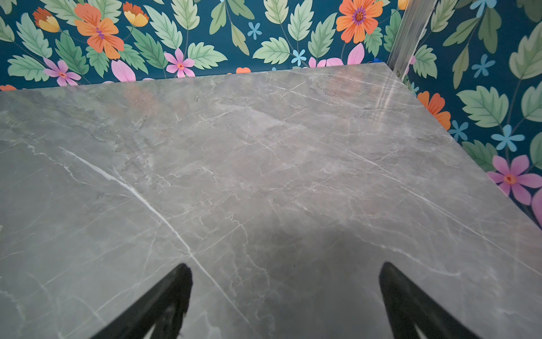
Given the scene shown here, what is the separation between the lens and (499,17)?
24.1 centimetres

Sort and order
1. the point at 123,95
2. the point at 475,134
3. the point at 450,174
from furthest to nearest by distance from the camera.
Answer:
the point at 123,95 → the point at 475,134 → the point at 450,174

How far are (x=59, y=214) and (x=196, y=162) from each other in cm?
14.5

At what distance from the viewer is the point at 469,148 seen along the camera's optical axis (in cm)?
28.4

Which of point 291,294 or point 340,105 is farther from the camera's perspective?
point 340,105

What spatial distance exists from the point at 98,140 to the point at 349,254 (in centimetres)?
36.3

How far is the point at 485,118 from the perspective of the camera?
0.862 ft

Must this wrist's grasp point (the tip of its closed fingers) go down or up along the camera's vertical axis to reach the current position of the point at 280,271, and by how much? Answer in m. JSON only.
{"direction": "down", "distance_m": 0.036}

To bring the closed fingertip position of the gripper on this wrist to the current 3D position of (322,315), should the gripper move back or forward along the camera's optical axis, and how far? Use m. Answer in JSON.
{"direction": "forward", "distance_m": 0.048}

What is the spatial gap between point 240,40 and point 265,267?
37.7 cm

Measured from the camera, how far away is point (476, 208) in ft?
0.626

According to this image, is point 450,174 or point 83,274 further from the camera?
point 450,174

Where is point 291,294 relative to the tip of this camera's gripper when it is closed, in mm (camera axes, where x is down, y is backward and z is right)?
(47, -57, 10)

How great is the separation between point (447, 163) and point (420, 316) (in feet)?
0.770

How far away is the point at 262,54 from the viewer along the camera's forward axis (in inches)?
15.35

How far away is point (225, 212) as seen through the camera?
0.197 meters

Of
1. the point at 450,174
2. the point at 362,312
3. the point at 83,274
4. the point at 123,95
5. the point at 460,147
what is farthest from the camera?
the point at 123,95

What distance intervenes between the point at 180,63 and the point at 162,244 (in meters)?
0.350

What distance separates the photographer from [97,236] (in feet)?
0.609

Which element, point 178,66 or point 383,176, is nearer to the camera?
point 383,176

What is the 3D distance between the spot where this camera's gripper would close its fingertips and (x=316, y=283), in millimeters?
80

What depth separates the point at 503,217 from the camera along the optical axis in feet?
0.602

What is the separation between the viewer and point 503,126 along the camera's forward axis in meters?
0.244

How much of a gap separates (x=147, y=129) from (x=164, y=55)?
179 mm

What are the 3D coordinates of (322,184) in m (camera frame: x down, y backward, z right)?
(0.022, -0.215, 0.048)

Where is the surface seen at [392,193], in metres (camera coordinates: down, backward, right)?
(0.030, -0.205, 0.121)

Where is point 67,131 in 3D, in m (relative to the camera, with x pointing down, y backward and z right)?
(-0.046, -0.293, -0.330)
